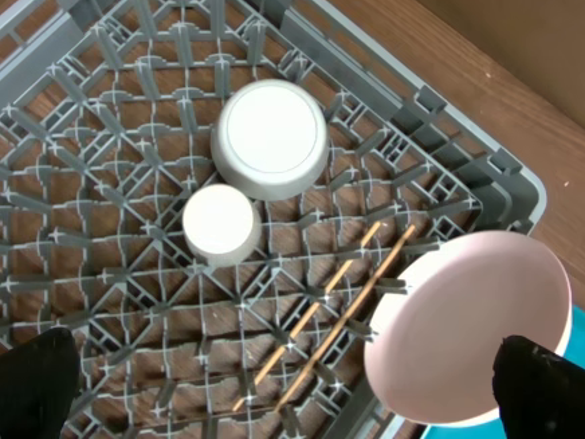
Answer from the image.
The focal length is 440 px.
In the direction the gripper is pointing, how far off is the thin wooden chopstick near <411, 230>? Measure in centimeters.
34.7
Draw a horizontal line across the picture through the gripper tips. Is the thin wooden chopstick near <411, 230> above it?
yes
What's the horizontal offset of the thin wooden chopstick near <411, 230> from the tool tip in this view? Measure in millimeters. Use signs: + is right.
136
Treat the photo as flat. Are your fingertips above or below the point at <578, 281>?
below
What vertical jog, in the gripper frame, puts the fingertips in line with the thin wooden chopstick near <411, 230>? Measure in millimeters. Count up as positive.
-171
